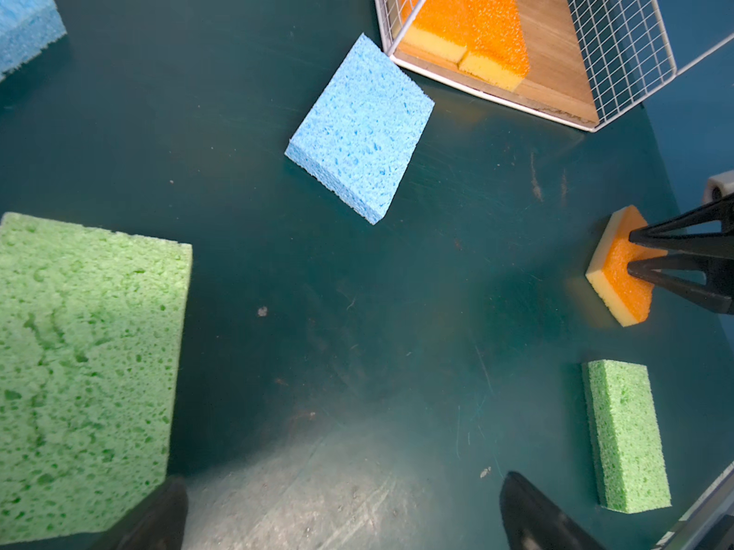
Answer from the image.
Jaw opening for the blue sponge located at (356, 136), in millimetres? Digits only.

72

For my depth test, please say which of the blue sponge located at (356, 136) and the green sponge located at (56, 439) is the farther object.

blue sponge

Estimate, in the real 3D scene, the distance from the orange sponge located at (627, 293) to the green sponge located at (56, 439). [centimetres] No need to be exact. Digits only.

44

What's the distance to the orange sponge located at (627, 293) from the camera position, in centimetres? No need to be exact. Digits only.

31

